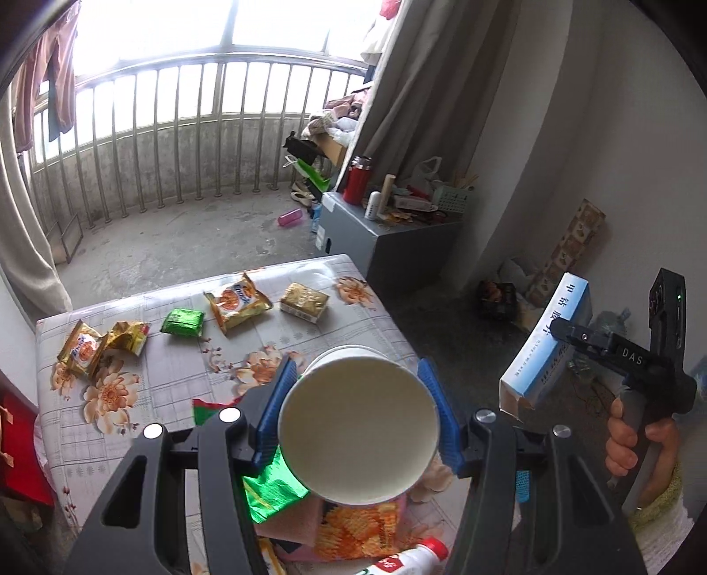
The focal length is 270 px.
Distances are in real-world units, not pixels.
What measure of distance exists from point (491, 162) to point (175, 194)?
197.2 cm

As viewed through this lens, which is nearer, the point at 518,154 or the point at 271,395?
the point at 271,395

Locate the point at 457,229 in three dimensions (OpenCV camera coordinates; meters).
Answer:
(0.486, -0.316, 1.177)

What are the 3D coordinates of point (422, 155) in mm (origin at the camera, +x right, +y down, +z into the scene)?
(320, -655, 1107)

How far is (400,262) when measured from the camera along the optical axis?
1067 millimetres

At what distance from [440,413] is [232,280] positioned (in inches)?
19.11

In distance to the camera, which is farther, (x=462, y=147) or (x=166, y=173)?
(x=166, y=173)

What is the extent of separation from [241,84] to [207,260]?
119.0cm

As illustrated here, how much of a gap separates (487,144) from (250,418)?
140.0 cm

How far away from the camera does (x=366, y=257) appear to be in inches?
37.48

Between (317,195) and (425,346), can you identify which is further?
(317,195)

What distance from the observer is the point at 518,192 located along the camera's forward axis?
1.029 metres

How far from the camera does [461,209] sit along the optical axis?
1152 millimetres

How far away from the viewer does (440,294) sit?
1371mm

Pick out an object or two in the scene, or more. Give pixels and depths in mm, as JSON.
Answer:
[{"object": "counter", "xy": [155, 376], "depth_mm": 316}, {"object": "shiny green wrapper", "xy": [182, 322], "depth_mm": 375}, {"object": "white paper cup", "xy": [358, 425], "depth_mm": 83}]

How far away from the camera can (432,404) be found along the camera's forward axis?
0.273 feet

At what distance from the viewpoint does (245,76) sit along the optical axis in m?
1.208

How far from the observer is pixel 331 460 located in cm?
7.8
